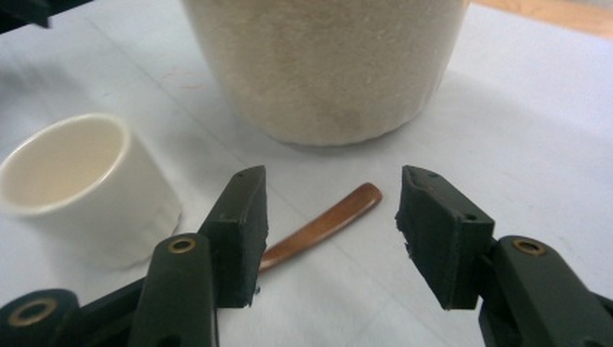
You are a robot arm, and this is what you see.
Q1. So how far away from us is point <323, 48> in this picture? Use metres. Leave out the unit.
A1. 0.146

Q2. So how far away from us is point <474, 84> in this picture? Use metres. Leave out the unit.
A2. 0.251

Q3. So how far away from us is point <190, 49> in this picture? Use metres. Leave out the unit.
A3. 0.337

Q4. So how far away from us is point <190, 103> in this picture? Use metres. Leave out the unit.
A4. 0.280

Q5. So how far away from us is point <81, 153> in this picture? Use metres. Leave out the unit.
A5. 0.178

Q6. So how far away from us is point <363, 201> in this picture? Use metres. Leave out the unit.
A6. 0.190

